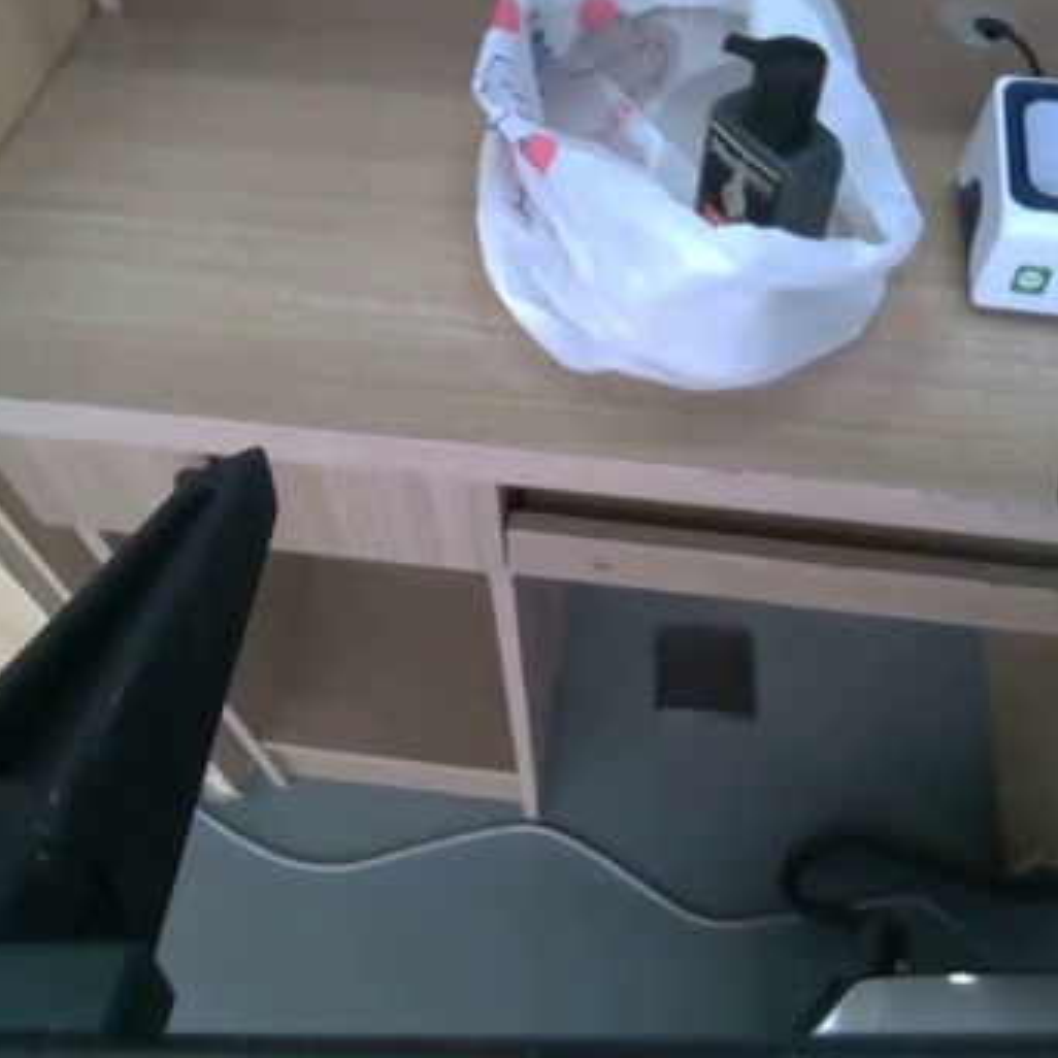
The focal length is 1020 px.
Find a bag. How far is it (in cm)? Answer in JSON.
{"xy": [669, 298], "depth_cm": 43.1}
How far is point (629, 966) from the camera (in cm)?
101.9
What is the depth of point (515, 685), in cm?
79.3
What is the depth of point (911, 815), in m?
1.102
